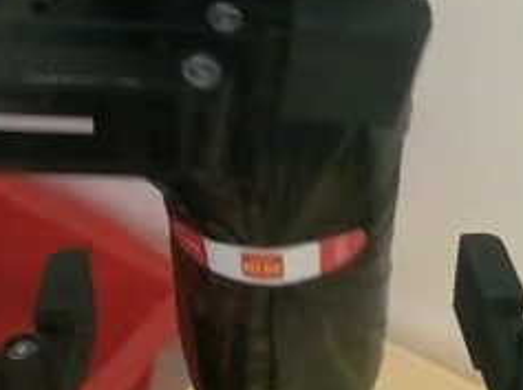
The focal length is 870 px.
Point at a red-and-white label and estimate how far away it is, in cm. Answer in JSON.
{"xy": [265, 265], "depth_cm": 13.3}
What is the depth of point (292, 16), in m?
0.100
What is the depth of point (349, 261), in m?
0.138
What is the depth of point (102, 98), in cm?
11.5
